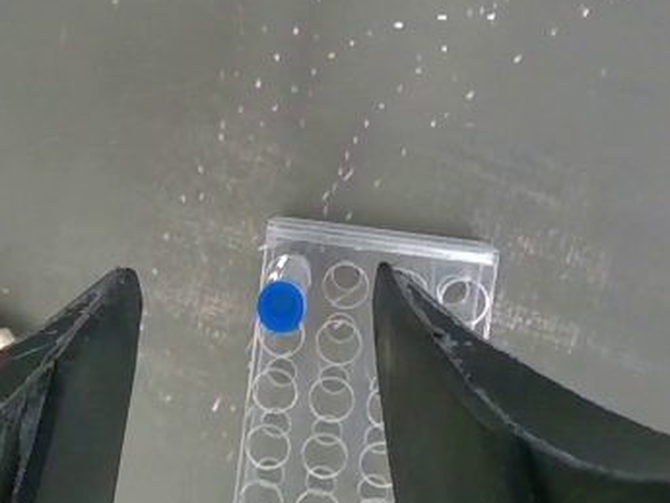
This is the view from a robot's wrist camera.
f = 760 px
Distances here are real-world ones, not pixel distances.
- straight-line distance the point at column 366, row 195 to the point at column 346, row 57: 2 in
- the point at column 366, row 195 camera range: 11 in
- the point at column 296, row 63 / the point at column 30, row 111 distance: 4 in
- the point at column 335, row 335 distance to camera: 11 in
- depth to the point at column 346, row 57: 11 in
